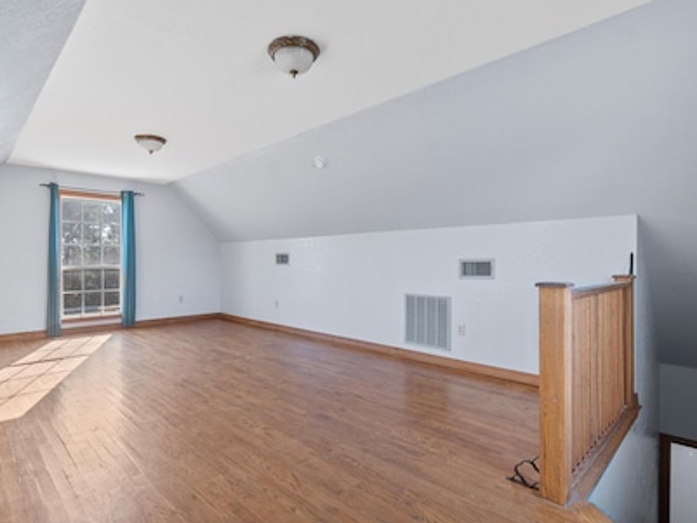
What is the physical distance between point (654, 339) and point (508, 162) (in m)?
2.42

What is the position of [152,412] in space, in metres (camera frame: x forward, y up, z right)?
(2.93, -1.12, -1.48)

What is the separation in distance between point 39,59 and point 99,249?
4777 millimetres

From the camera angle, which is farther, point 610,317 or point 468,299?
point 468,299

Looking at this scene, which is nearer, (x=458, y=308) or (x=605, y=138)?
(x=605, y=138)

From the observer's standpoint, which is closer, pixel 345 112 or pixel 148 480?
pixel 148 480

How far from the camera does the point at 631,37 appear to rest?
2.12m

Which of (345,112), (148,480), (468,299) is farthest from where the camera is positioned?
(468,299)

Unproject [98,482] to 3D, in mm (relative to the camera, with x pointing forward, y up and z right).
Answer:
(2027, -1134, -1302)

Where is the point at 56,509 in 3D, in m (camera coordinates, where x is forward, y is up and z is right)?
(1.80, -1.14, -1.35)

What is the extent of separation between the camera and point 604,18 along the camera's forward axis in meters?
2.06

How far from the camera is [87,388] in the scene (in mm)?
3437

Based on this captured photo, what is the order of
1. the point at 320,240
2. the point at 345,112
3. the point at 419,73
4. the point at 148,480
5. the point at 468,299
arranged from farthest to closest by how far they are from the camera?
the point at 320,240 → the point at 468,299 → the point at 345,112 → the point at 419,73 → the point at 148,480

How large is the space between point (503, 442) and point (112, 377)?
136 inches

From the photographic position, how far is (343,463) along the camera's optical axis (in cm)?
228

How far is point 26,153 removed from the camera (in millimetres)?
4453

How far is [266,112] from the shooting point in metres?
3.21

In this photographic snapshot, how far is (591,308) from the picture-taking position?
231 cm

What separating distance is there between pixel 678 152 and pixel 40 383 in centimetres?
533

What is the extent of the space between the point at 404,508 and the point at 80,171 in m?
5.98

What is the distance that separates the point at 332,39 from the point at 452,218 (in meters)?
2.36

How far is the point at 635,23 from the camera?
6.74ft

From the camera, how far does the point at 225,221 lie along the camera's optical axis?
21.3 ft
